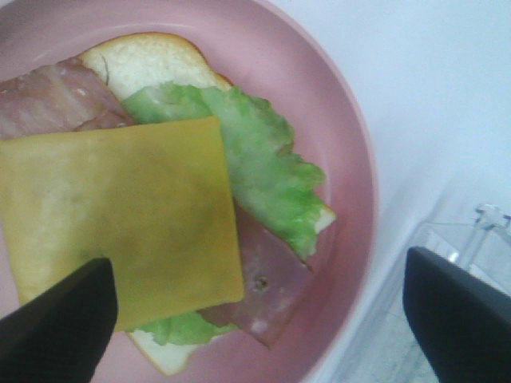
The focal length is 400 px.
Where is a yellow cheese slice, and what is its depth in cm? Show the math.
Position in the image: (137, 195)
Edge pixels: (106, 129), (131, 327)
Size in pixels = sqrt((131 - 106)^2 + (327 - 129)^2) = 200 px
Actual size: about 7.3 cm
Depth = focal length * actual size / size in pixels = 400 * 7.3 / 200 = 14.6 cm
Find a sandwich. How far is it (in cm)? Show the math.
Position in the image: (188, 155)
Edge pixels: (116, 37), (201, 343)
Size in pixels = sqrt((201 - 116)^2 + (343 - 37)^2) = 318 px
Actual size: about 13.5 cm
Depth = focal length * actual size / size in pixels = 400 * 13.5 / 318 = 17.0 cm
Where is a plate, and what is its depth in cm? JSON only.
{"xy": [247, 39], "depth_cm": 19.0}
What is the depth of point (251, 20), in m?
0.182
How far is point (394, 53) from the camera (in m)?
0.240
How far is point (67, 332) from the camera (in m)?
0.092
